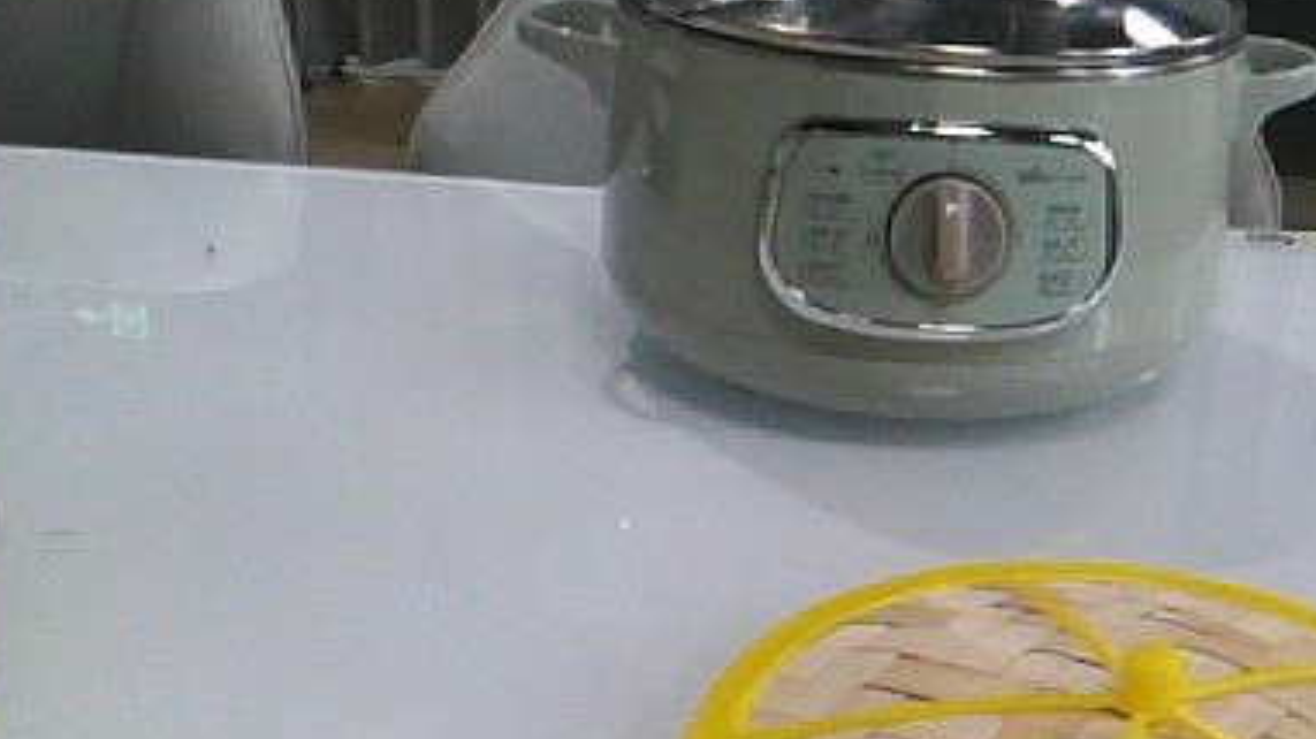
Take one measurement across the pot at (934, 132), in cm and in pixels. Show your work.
Physical size ≈ 26.0 cm
Edge pixels: (619, 291), (1236, 4)
Apparent size = sqrt((1236 - 619)^2 + (291 - 4)^2) = 680 px
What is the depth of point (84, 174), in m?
0.844
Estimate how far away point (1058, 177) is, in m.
0.569
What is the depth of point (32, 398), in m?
0.611
